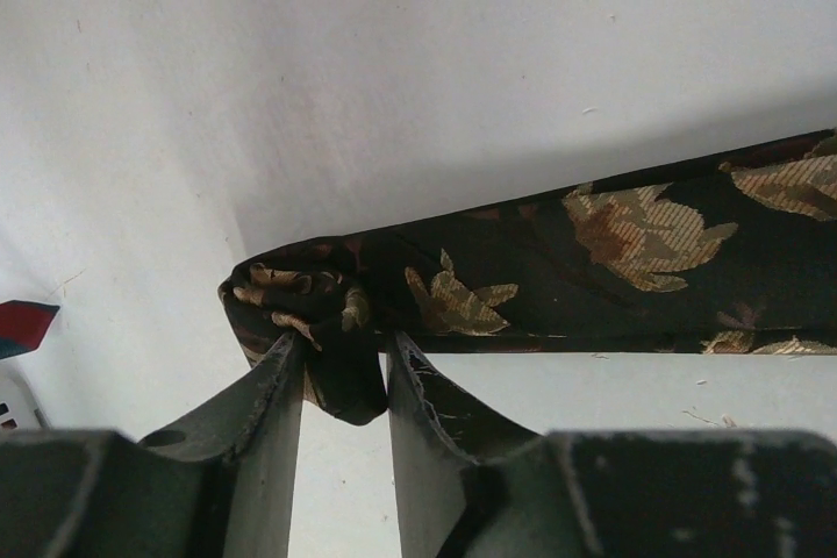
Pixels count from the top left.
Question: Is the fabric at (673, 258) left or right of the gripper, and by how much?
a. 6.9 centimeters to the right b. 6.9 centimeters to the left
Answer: a

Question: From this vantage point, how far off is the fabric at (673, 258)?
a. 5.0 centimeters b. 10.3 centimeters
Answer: b

